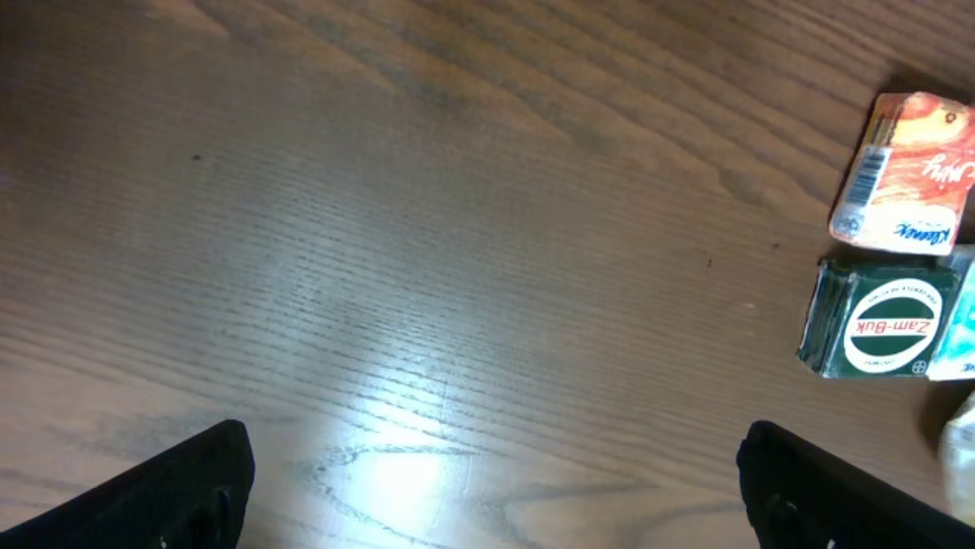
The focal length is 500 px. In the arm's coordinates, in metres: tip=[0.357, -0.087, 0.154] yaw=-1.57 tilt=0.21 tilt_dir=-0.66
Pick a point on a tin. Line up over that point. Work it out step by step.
Tin: pixel (884, 319)
Spot straight below the gripper: (447, 249)
Error right in the picture ~ 0.231 m
Error up in the picture ~ -0.035 m
Picture right, in the arm's axes = (cos(yaw), sin(yaw)) = (cos(-1.57), sin(-1.57)) = (0.001, -1.000)
Picture up, in the arm's axes = (-sin(yaw), cos(yaw)) = (1.000, 0.001)
Move = error right * picture right + error up * picture up = 0.231 * (0.001, -1.000) + (-0.035) * (1.000, 0.001) = (-0.035, -0.231) m
Goal = tip + move = (0.357, -0.087) + (-0.035, -0.231) = (0.322, -0.318) m
Length of the move = sqrt((-0.035)**2 + (-0.231)**2) = 0.234 m
Lined up to begin with (within 0.02 m)? 0.234 >= 0.02, so no
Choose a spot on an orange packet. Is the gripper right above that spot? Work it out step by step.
Orange packet: pixel (914, 189)
Spot straight below the gripper: (447, 249)
Error right in the picture ~ 0.223 m
Error up in the picture ~ 0.034 m
Picture right, in the arm's axes = (cos(yaw), sin(yaw)) = (cos(-1.57), sin(-1.57)) = (0.001, -1.000)
Picture up, in the arm's axes = (-sin(yaw), cos(yaw)) = (1.000, 0.001)
Move = error right * picture right + error up * picture up = 0.223 * (0.001, -1.000) + 0.034 * (1.000, 0.001) = (0.034, -0.223) m
Goal = tip + move = (0.357, -0.087) + (0.034, -0.223) = (0.391, -0.310) m
Length of the move = sqrt(0.034**2 + (-0.223)**2) = 0.226 m
Lined up (within 0.02 m)? 0.226 >= 0.02, so no
